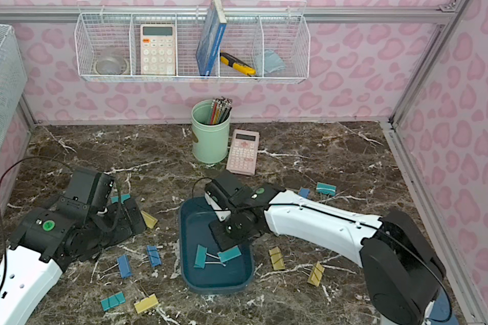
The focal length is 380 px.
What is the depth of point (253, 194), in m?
0.683
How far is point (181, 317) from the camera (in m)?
0.851
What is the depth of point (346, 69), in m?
1.128
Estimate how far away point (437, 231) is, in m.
1.003
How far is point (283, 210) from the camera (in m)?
0.618
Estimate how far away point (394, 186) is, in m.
1.071
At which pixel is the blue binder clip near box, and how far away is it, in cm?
(152, 251), 93.9 cm
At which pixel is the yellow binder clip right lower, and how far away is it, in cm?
(316, 275), 89.1 cm
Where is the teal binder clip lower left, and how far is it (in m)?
(118, 299), 0.869 m
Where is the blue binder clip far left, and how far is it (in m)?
(124, 261), 0.924 m
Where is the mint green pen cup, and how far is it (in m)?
(209, 122), 1.057 m
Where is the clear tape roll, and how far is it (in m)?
(109, 64), 0.962 m
